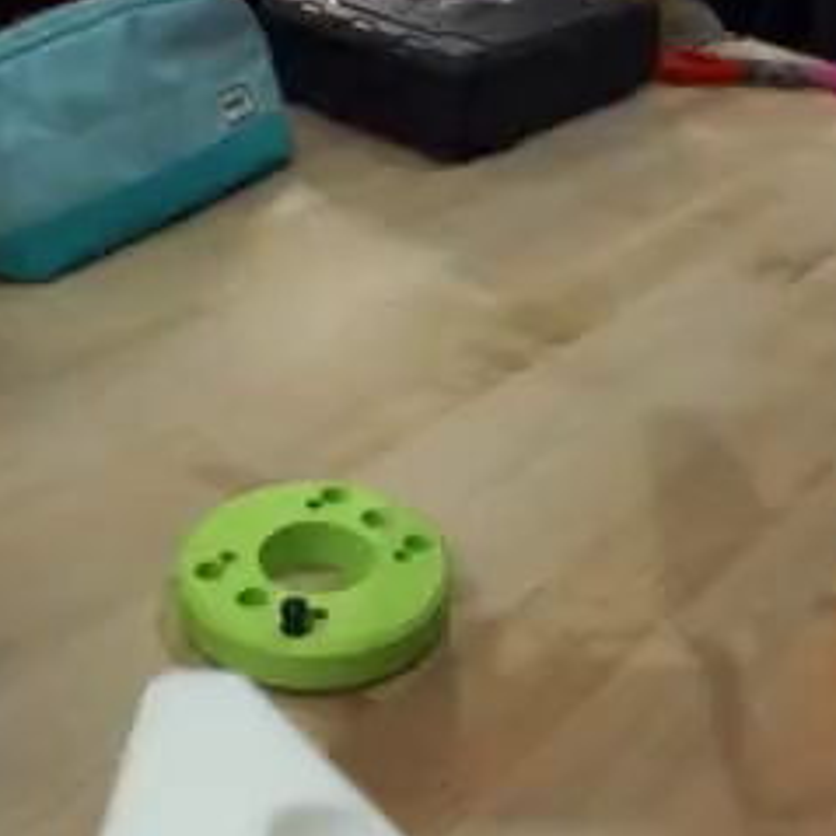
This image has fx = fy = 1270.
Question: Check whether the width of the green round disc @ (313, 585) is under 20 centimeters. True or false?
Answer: True

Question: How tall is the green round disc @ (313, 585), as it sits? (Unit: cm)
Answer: 2.5 centimeters

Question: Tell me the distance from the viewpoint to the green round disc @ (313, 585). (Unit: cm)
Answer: 43.4 centimeters

